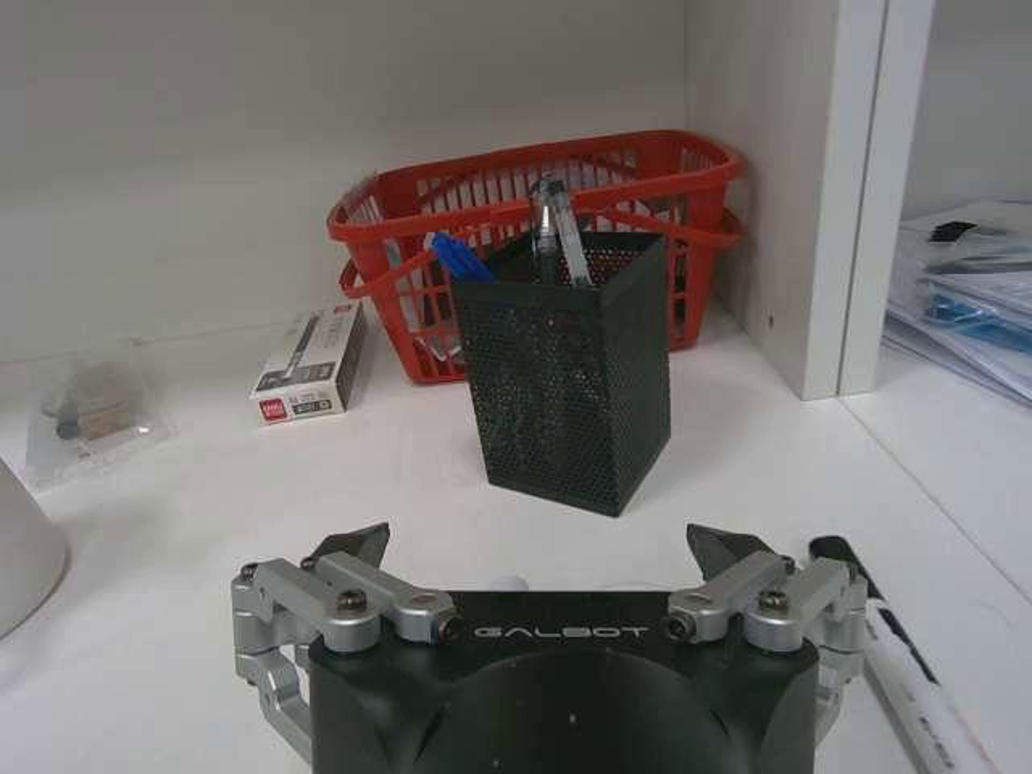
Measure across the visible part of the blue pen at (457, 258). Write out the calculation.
Actual size ~ 2.6 cm
Edges: (437, 232), (476, 281)
Size in the image = sqrt((476 - 437)**2 + (281 - 232)**2) = 63 px
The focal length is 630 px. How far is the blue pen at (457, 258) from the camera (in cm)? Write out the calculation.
Distance from the camera = focal length * actual size / size in the image = 630 * 2.6 / 63 = 26.0 cm
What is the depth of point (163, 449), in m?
0.401
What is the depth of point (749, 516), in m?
0.272
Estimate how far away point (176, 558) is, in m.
0.306
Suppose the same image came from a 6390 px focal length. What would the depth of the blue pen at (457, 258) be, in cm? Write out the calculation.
Distance from the camera = focal length * actual size / size in the image = 6390 * 2.6 / 63 = 263.7 cm
